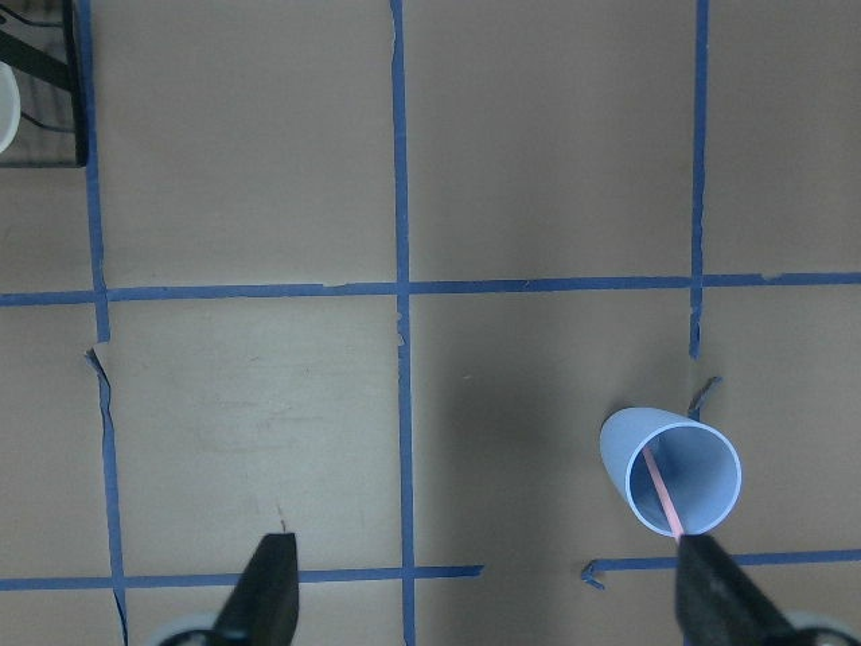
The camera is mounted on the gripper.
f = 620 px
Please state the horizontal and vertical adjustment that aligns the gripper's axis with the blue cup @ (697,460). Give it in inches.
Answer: Right by 7.3 inches / down by 3.0 inches
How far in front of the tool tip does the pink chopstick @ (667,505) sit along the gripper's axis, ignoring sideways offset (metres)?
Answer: Around 0.266 metres
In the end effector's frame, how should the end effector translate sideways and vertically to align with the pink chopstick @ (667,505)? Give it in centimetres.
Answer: Right by 15.1 centimetres / down by 9.8 centimetres
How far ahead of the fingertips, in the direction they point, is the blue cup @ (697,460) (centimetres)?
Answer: Around 30.2 centimetres
